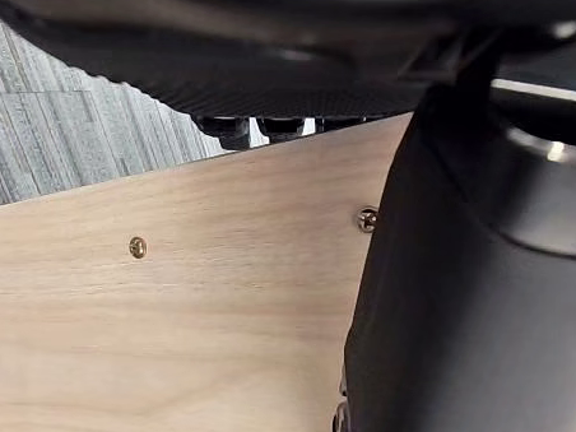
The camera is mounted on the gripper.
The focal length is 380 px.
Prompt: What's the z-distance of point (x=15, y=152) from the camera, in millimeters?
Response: ~763 millimeters

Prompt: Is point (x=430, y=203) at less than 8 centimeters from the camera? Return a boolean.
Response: True

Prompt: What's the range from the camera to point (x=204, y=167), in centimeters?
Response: ~13.1 centimeters

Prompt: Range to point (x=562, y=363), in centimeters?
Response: ~3.8 centimeters

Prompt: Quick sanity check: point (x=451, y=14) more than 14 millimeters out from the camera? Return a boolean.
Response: True

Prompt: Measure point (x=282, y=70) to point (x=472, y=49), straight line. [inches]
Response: ~0.9 inches

